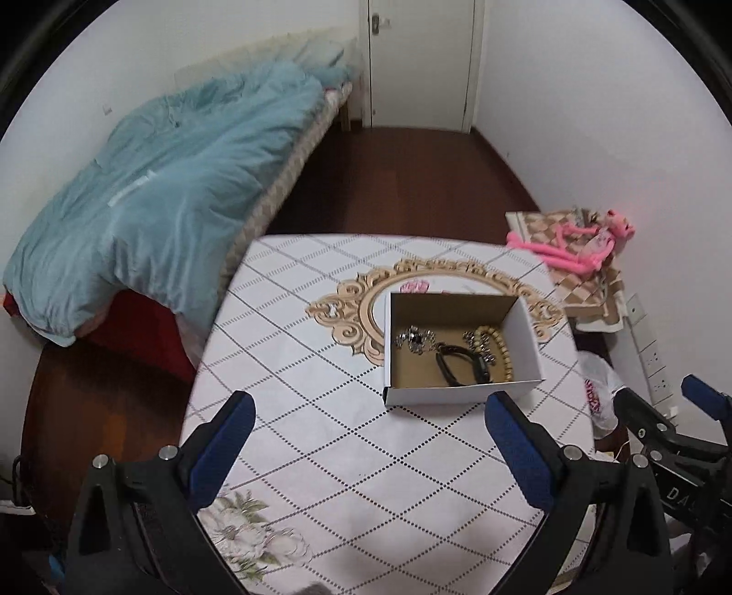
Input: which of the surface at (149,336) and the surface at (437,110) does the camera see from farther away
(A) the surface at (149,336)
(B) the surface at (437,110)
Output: (B)
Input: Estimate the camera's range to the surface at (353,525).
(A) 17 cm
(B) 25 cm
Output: (B)
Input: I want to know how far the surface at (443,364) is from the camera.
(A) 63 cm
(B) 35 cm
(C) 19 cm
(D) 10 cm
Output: (B)
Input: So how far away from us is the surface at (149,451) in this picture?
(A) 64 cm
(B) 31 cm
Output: (A)
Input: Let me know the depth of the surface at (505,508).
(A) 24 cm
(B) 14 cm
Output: (A)
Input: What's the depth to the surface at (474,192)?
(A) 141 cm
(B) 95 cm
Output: (A)
